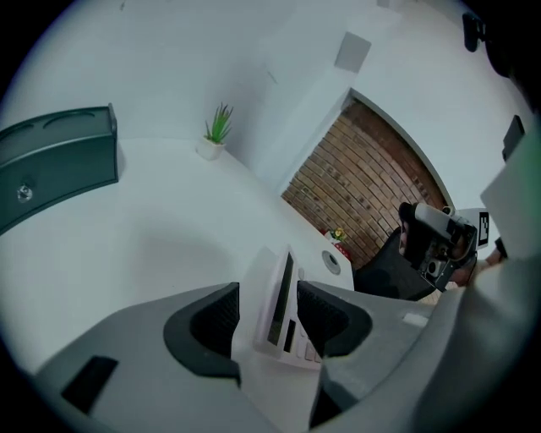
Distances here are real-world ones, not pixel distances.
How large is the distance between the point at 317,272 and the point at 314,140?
0.831m

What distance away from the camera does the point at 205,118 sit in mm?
303

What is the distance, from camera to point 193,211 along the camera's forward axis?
0.558ft

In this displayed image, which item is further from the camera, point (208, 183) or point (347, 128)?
point (347, 128)

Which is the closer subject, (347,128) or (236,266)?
(236,266)

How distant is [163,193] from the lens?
156mm

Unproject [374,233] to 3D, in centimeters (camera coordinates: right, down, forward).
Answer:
(84.7, 13.2, 87.1)

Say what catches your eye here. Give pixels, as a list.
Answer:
- calculator (278, 298)

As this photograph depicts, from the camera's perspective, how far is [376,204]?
0.803m

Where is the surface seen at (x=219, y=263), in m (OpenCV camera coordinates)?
(-0.060, 0.054, 0.141)

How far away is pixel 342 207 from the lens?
92.0cm

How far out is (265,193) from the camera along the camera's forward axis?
33.7cm

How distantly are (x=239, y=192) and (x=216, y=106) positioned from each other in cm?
29.5

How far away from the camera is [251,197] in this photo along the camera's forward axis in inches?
11.20

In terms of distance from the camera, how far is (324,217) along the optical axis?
100.8 cm

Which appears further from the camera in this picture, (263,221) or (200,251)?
(263,221)

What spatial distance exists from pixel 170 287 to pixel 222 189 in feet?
0.637

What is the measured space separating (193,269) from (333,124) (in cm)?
110.1
